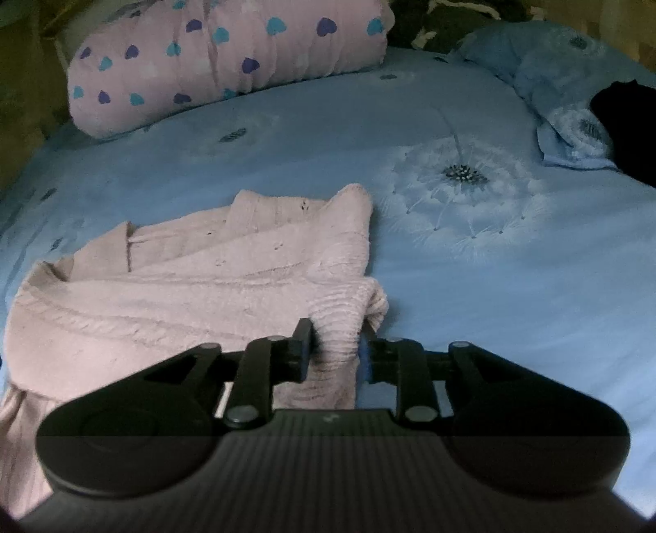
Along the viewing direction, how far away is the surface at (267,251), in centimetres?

24.0 cm or so.

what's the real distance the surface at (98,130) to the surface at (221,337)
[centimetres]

Just about 84.0 cm.

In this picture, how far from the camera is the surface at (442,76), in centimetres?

I'd say 53.4 cm.

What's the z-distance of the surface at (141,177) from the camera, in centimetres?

It's 43.4 cm away.

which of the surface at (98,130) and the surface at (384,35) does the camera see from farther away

It's the surface at (98,130).

